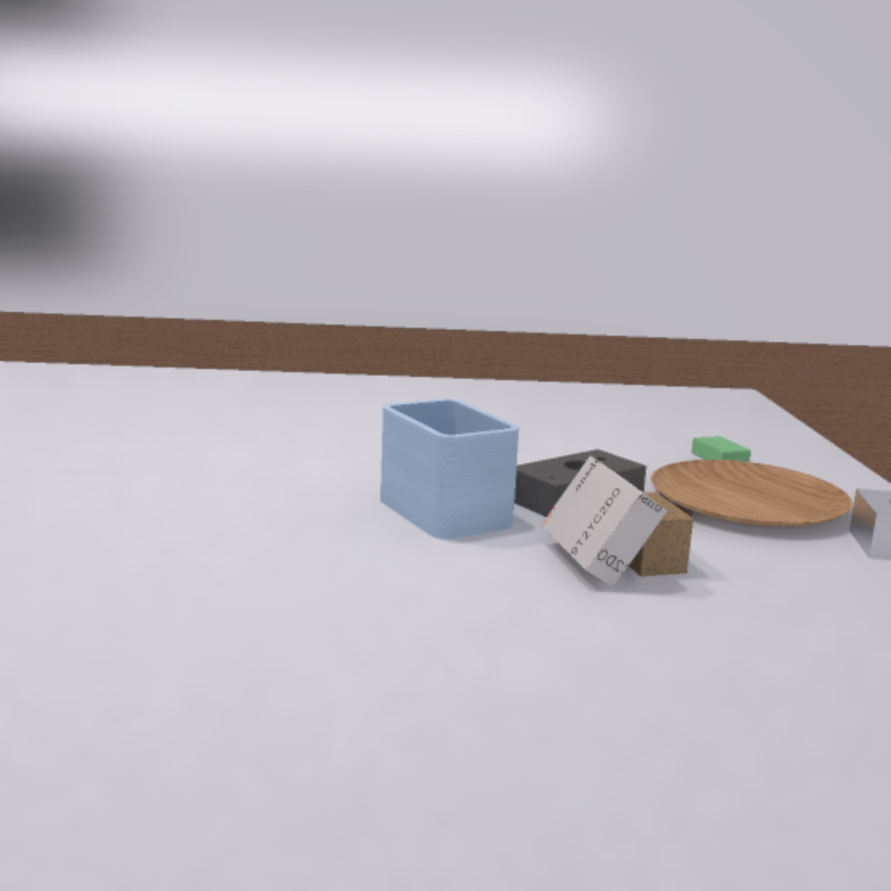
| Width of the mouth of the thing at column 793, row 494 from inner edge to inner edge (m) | 0.179 |
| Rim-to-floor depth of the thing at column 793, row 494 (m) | 0.012 |
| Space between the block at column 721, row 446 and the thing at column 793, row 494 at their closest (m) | 0.020 |
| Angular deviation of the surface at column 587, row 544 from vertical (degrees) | 33 |
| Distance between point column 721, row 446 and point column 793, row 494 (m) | 0.118 |
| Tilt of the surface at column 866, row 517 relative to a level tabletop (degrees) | 90 |
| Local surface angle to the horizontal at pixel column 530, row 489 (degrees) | 90 |
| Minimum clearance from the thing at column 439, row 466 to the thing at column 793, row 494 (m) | 0.152 |
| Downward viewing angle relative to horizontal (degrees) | 16 |
